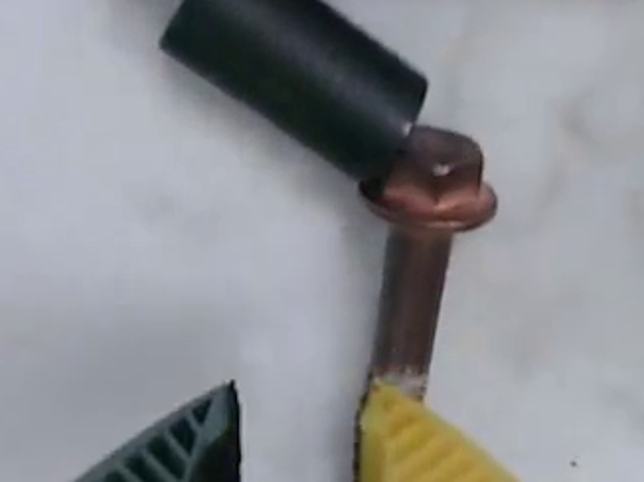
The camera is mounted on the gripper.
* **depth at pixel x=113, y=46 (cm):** 13.5
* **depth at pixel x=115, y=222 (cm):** 14.4
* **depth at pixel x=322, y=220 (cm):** 14.5
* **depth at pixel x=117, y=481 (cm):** 10.9
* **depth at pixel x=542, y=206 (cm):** 14.4
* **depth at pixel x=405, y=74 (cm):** 12.4
